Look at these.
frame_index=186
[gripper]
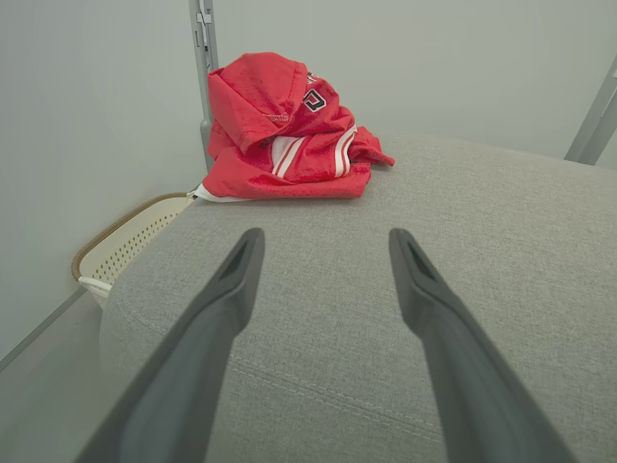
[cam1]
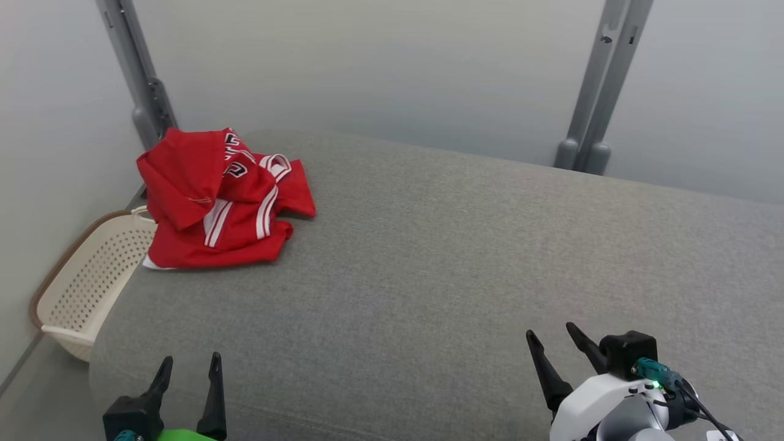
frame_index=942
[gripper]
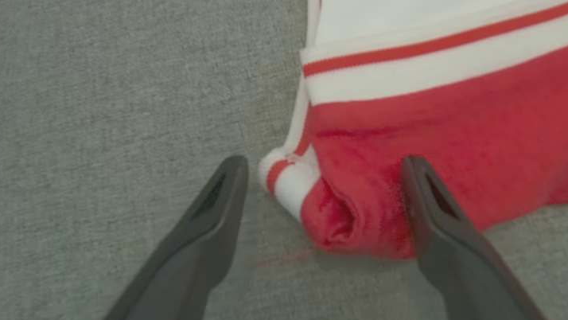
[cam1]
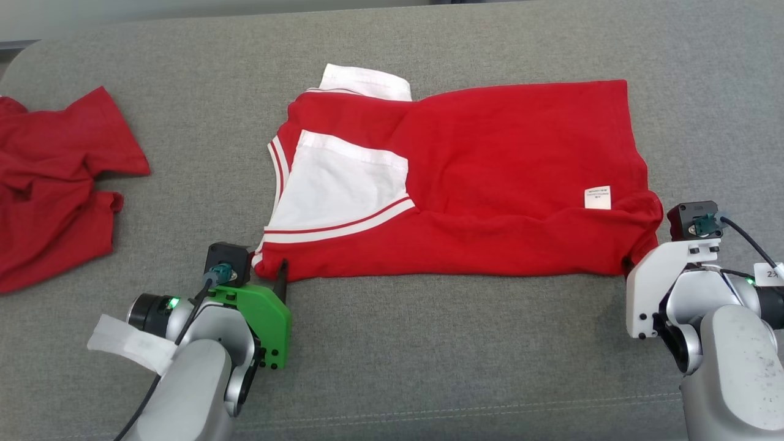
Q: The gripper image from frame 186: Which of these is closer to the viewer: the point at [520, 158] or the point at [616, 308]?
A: The point at [616, 308].
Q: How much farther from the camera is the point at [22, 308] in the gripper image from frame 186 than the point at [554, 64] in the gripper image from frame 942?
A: 15.2 inches.
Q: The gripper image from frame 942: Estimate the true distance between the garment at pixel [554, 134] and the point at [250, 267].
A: About 3.6 inches.
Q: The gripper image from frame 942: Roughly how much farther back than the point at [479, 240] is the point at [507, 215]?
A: About 1.0 inches.
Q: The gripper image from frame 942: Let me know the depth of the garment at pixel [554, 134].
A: About 4.0 inches.
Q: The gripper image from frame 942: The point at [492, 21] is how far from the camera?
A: About 4.3 inches.
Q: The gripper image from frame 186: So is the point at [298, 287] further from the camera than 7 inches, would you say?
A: Yes.
